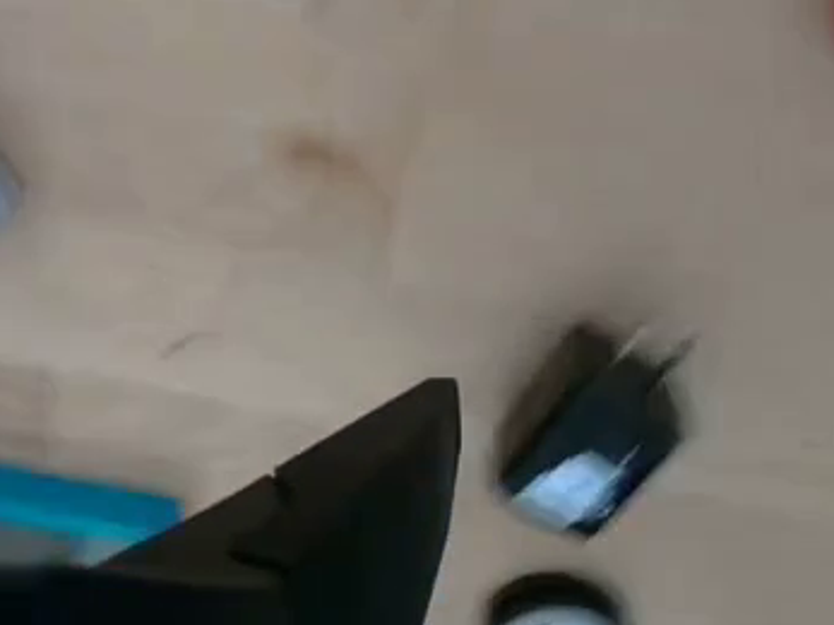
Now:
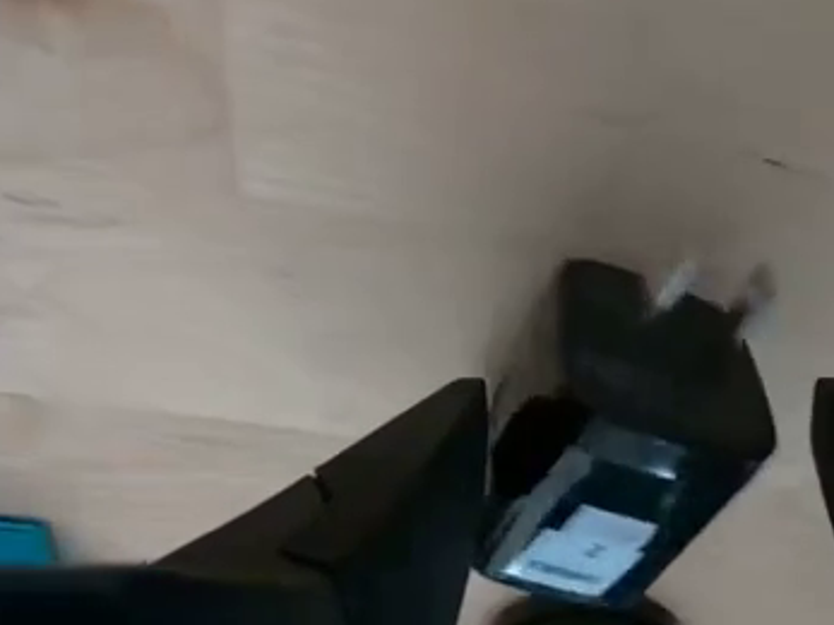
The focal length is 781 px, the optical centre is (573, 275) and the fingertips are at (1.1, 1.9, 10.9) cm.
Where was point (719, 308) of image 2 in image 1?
[655, 362]
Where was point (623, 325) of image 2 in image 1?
[600, 369]
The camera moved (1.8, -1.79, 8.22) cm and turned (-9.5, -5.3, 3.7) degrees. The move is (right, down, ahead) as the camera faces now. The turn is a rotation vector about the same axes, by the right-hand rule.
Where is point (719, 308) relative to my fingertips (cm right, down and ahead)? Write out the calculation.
In image 1: (655, 362)
Lens distortion: small
Without the rotation = (655, 362) rotated by (9.5, 5.3, -3.7) degrees = (730, 225)
Disparity in y = 225 - 308 = -83 px
Pixels from centre = 225 - 275 = -50 px
Depth = (focal length * move down - pixels from centre * move ahead) / disparity = (781 * (-1.79) - (-50) * 8.22) / (-83) = (-1397.99 - (-411)) / (-83) = -986.99 / (-83) = 11.9 cm
Right of the camera = (x - centre x) * depth / focal length = (719 - 573) * 11.9 / 781 = 2.2 cm
Down from the camera = (y - centre y) * depth / focal length = (308 - 275) * 11.9 / 781 = 0.5 cm
From the fingertips = (right, down, depth) - fingertips = (2.2, 0.5, 11.9) - (1.1, 1.9, 10.9) = (1.1, -1.4, 1.0) cm
Would closing now pinch that exact spot? maybe
